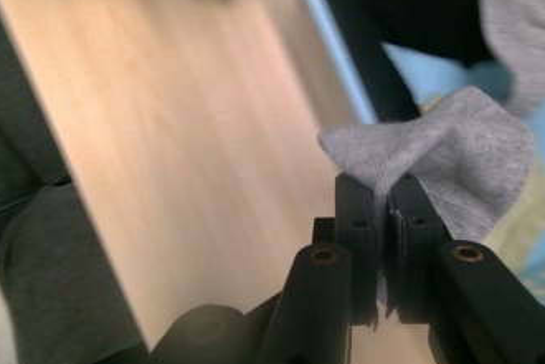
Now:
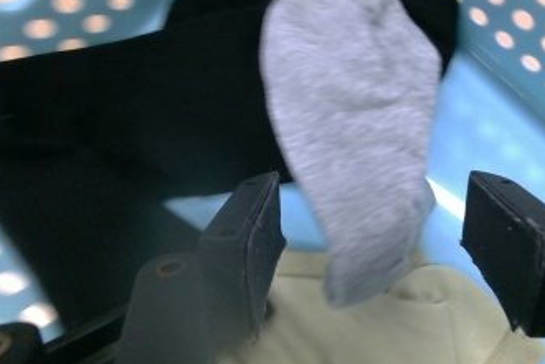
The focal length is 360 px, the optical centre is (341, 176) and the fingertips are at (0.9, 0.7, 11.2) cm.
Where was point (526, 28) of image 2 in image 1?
out of view
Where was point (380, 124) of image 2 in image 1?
[543, 38]
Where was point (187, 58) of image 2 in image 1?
out of view
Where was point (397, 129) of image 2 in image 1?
out of view
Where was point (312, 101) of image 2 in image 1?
[513, 10]
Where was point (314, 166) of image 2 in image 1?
[501, 46]
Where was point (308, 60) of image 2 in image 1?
out of view
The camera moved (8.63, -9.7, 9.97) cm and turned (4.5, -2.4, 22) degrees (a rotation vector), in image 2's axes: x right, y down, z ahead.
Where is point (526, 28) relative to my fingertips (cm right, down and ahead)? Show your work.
Match in image 1: out of view, so can't triangulate
Depth ≈ 14.3 cm
Right of the camera = (x - centre x) × depth / focal length = (526 - 341) × 14.3 / 360 = 7.3 cm
Down from the camera = (y - centre y) × depth / focal length = (28 - 176) × 14.3 / 360 = -5.9 cm
Offset = (right, down, depth) - fingertips = (7.3, -5.9, 14.3) - (0.9, 0.7, 11.2) = (6.4, -6.6, 3.1) cm
Would closing now pinch that exact spot? no
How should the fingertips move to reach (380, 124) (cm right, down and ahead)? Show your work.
Match in image 1: (543, 38)
Lens distortion: small
Without the rotation = (543, 38) rotated by (-4.5, 2.4, -22) degrees = (495, 0)
Parallax in y = 0 - 124 = -124 px
Pixels from centre = 0 - 176 = -176 px
Depth = (focal length × move down - pixels from centre × move ahead) / parallax = (360 × (-9.7) - (-176) × 9.97) / (-124) = (-3492 - (-1754.72)) / (-124) = -1737.28 / (-124) = 14.0 cm
Right of the camera = (x - centre x) × depth / focal length = (380 - 341) × 14.0 / 360 = 1.5 cm
Down from the camera = (y - centre y) × depth / focal length = (124 - 176) × 14.0 / 360 = -2.0 cm
Offset = (right, down, depth) - fingertips = (1.5, -2.0, 14.0) - (0.9, 0.7, 11.2) = (0.6, -2.7, 2.8) cm
Would closing now pinch that exact spot? no
